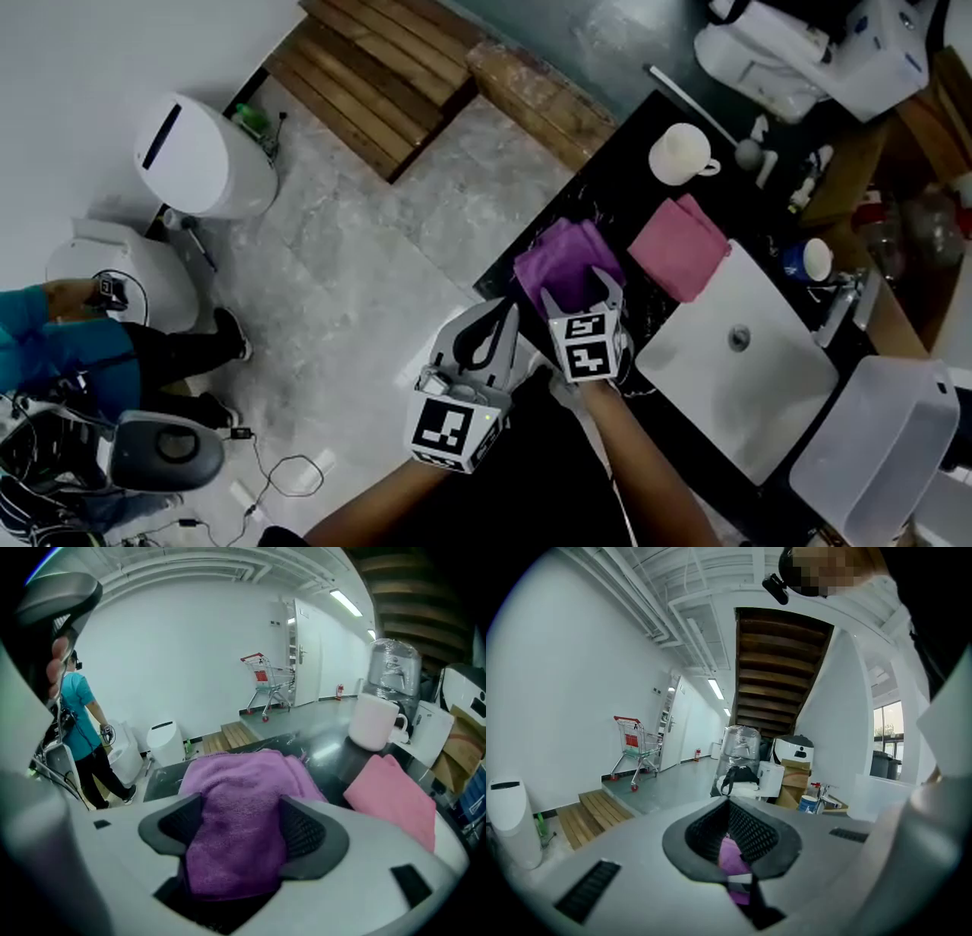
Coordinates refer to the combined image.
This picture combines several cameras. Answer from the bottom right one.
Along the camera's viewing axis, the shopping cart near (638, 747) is 127.9cm out.
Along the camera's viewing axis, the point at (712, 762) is 407.1cm out.
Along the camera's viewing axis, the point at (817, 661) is 121.5cm out.
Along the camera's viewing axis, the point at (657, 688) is 174.9cm out.
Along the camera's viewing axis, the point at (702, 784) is 201.3cm out.
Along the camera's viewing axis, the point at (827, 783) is 103.7cm out.
